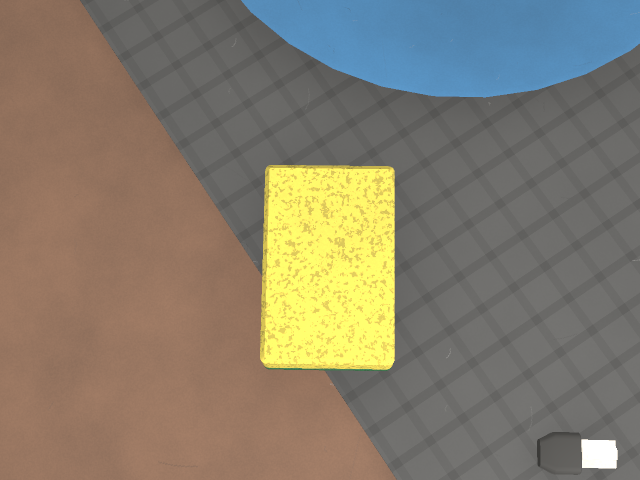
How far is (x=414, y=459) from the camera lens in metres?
0.465

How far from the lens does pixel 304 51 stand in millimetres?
486

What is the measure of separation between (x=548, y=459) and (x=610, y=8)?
0.681ft

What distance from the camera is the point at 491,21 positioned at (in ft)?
1.644

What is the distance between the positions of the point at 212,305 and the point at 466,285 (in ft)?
0.376

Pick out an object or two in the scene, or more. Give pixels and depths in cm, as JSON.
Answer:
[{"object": "plug", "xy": [574, 453], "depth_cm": 45.3}]

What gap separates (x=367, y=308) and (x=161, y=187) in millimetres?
115

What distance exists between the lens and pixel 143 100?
0.506 m

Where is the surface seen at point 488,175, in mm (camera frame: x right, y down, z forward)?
(77, -30, 493)

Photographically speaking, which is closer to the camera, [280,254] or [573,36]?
[280,254]

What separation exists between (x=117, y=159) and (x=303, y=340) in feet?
0.419

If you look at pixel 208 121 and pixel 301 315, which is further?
pixel 208 121

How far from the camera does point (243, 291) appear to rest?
48.5 centimetres

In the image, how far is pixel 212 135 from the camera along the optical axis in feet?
1.638

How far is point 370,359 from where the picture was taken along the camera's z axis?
0.449 meters

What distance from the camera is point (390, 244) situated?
0.460 metres

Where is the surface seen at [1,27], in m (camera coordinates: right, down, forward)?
(-0.153, -0.102, 0.515)
